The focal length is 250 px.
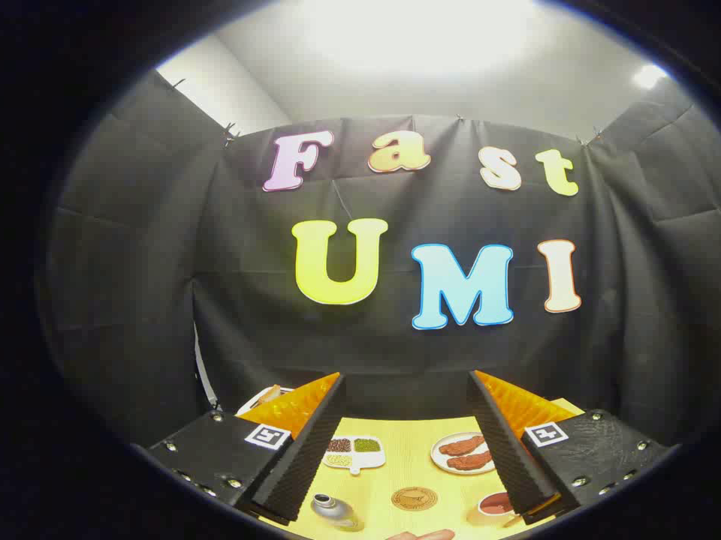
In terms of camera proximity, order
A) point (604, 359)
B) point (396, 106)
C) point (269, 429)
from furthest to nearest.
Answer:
point (396, 106), point (604, 359), point (269, 429)

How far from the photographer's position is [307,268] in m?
0.790

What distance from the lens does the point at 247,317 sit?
81.0cm

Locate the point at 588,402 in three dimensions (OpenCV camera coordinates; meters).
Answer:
(0.921, 0.653, 0.537)

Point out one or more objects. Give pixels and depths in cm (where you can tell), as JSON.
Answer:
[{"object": "cup", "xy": [496, 504]}, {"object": "round brown coaster", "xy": [414, 498]}, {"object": "white plate", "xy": [464, 454], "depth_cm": 39.8}, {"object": "yellow table", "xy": [408, 469]}, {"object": "white sectioned tray", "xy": [354, 454], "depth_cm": 46.0}, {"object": "small bottle", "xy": [334, 511]}]

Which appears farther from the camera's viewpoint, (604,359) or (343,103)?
(343,103)

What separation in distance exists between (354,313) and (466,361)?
1.303 ft

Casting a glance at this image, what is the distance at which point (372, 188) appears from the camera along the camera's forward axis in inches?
31.78

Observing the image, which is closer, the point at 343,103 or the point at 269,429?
the point at 269,429

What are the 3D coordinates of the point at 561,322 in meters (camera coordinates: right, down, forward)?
(0.688, 0.211, 0.628)

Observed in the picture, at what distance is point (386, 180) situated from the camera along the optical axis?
80.4 centimetres

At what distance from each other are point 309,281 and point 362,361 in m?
0.334

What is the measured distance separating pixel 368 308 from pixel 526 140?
3.416 feet

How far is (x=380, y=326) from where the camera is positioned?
2.399 ft

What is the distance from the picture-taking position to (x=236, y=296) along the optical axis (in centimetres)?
82.5

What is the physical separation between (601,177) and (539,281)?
2.460 ft

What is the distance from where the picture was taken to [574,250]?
653 mm

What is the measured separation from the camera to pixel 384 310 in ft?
2.411
